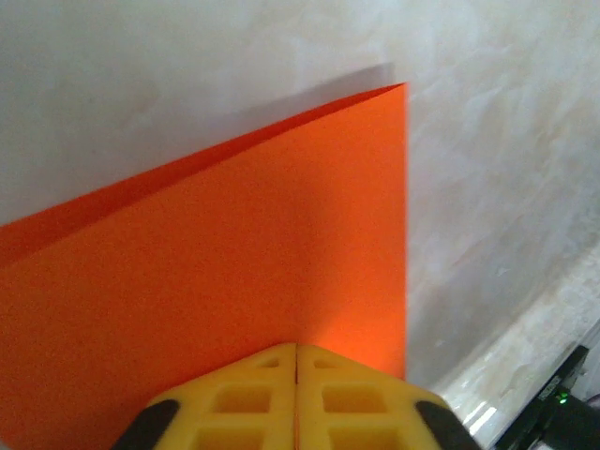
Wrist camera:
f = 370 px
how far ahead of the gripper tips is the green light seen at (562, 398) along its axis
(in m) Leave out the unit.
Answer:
0.203
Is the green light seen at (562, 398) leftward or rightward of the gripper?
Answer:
right
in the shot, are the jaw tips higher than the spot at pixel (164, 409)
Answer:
yes
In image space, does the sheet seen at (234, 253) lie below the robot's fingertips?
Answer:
no
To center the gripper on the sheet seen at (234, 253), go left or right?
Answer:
left
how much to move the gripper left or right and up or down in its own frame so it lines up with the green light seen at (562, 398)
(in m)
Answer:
0.285 to the right / 0.263 down
